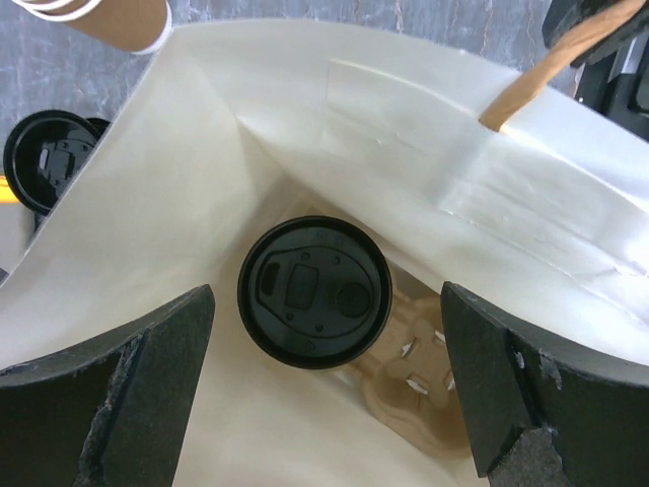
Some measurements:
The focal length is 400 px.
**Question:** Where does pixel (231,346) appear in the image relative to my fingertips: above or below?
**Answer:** below

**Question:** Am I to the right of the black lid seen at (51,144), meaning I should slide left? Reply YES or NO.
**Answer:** YES

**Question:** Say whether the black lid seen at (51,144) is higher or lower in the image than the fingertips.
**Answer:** higher

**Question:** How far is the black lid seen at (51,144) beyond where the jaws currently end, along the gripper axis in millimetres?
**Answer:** 205 millimeters

